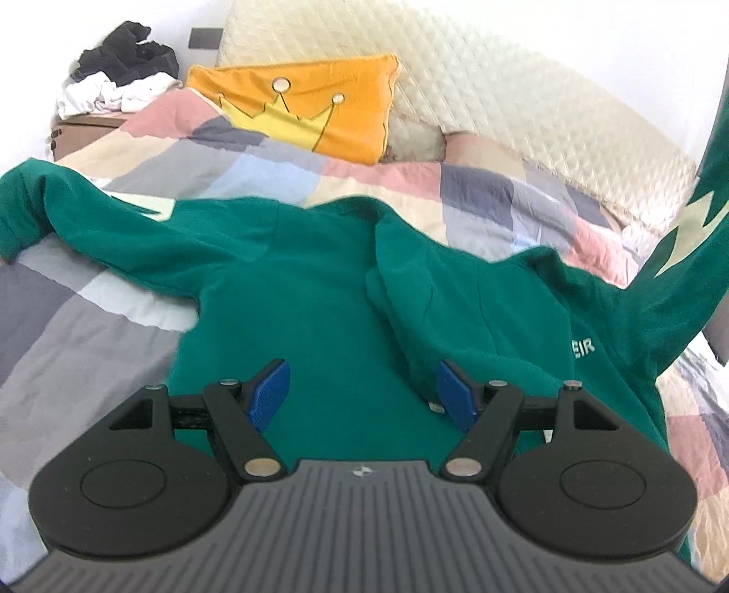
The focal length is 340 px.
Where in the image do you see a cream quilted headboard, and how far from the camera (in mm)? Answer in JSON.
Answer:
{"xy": [501, 100], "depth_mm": 877}

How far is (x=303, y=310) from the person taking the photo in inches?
11.53

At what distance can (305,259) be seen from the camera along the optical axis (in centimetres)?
37.3

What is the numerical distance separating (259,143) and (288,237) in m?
0.40

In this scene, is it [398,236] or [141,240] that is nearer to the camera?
[141,240]

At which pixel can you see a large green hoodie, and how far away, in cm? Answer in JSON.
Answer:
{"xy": [319, 292], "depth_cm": 33.3}

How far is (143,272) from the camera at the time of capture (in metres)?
0.28

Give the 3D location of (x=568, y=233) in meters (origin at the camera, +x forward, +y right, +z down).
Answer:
(0.698, 0.481, -0.126)

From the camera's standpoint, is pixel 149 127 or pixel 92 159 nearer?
pixel 92 159

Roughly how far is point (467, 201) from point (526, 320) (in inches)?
15.72

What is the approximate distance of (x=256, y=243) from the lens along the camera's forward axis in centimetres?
37.7

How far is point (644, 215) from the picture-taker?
957 mm

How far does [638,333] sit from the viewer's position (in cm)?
37.2

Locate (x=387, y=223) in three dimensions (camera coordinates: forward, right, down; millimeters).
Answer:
(439, 30, -82)

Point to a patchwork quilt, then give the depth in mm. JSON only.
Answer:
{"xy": [82, 328], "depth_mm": 230}

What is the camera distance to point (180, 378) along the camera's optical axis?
189 millimetres

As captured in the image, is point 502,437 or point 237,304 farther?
point 237,304

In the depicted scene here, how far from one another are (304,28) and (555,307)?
1.03 metres

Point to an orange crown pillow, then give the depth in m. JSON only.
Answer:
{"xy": [314, 105], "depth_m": 0.800}

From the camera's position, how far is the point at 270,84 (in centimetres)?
80.6

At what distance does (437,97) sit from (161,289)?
0.93 metres
